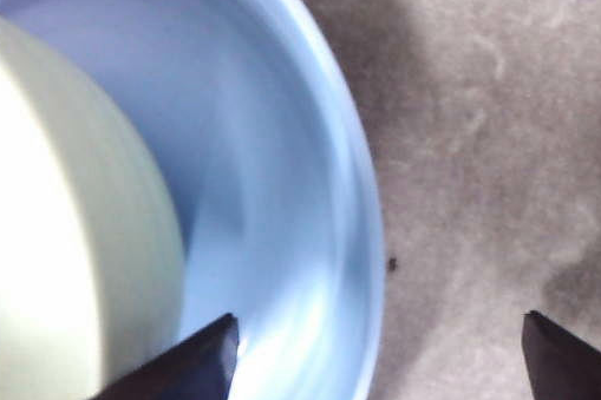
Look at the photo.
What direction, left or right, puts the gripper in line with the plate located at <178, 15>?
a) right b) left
b)

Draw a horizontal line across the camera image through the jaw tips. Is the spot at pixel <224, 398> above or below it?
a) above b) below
b)

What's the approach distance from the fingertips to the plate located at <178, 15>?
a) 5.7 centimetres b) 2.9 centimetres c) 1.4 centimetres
a)

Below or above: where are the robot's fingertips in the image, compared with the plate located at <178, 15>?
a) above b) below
b)

